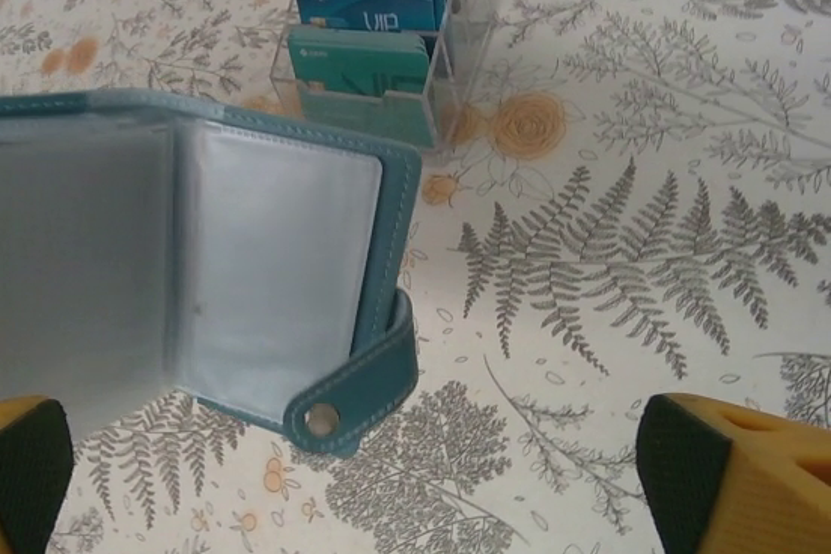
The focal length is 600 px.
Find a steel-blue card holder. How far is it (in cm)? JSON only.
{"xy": [3, 176], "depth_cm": 14.5}
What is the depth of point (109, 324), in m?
0.176
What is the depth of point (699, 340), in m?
0.246
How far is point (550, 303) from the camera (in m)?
0.278
